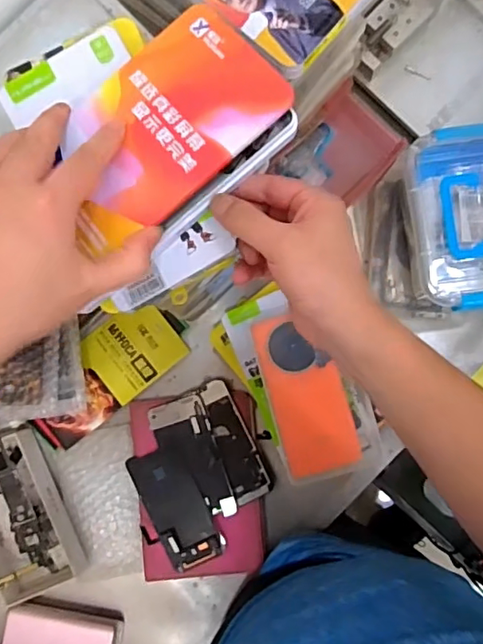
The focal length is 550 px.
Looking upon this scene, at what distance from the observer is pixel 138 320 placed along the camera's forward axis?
0.665 metres

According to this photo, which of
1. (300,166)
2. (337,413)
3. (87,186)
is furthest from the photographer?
(300,166)

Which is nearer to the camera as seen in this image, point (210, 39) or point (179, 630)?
point (210, 39)

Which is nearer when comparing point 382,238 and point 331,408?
point 331,408

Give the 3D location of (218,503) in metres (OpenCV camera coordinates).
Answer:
(-0.026, 0.209, 0.628)

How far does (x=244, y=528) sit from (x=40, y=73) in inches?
19.20

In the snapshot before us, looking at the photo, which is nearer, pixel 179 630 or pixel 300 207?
pixel 300 207

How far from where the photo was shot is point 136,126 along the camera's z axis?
359 millimetres

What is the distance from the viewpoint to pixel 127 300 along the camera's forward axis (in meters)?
0.387

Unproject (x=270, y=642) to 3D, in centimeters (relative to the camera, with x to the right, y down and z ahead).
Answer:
(1.9, 21.1, 35.5)

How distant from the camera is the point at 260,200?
1.239ft

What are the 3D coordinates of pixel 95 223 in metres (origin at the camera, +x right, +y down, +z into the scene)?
(-0.091, -0.061, 0.353)

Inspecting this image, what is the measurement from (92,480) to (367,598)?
1.218 feet

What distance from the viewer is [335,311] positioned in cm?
33.5

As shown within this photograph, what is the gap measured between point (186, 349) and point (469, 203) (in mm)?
358

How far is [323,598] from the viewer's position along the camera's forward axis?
0.414 metres

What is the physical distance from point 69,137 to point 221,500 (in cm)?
42.4

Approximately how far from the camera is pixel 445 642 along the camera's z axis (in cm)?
35.4

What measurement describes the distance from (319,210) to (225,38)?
12.2 cm

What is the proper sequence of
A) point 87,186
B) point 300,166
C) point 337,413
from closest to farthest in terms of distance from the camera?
1. point 87,186
2. point 337,413
3. point 300,166

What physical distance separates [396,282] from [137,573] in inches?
18.24

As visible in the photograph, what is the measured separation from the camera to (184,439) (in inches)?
25.08

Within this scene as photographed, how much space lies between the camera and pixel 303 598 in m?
0.432
